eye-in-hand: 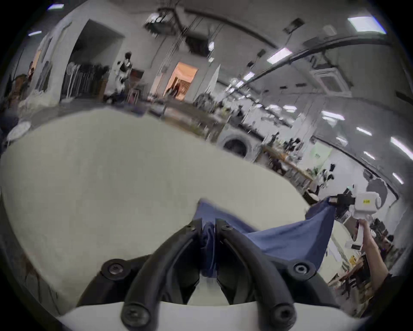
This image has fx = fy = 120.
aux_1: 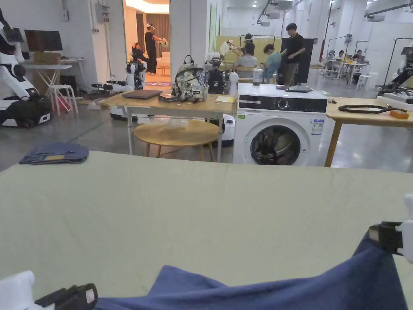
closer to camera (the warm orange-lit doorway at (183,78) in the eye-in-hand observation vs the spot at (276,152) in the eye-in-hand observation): spot at (276,152) in the eye-in-hand observation
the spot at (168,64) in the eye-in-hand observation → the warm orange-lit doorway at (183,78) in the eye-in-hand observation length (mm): 1091
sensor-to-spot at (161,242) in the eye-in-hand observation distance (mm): 240
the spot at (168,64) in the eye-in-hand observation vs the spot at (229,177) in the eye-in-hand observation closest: spot at (229,177) in the eye-in-hand observation
